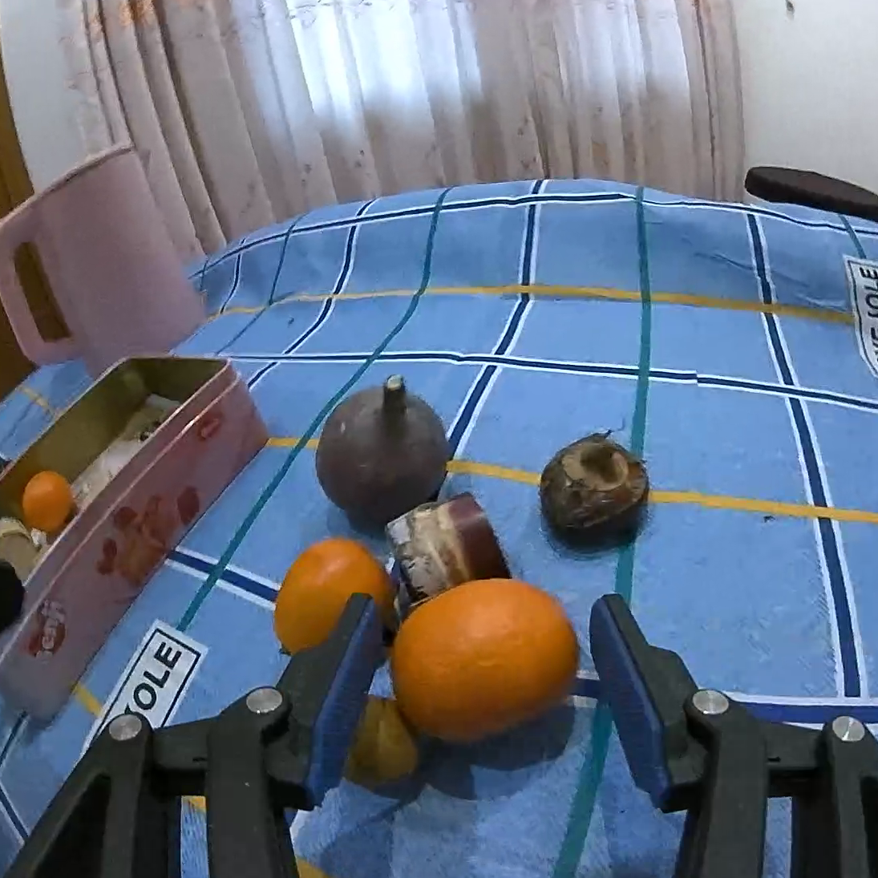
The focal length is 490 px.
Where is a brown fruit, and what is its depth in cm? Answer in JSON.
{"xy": [594, 487], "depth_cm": 15.7}
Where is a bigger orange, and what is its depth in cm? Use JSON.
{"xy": [486, 660], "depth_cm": 9.7}
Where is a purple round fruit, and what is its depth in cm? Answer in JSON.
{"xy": [386, 459], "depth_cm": 16.2}
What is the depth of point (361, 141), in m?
0.94
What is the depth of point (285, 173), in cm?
86.9
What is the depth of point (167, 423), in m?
0.18
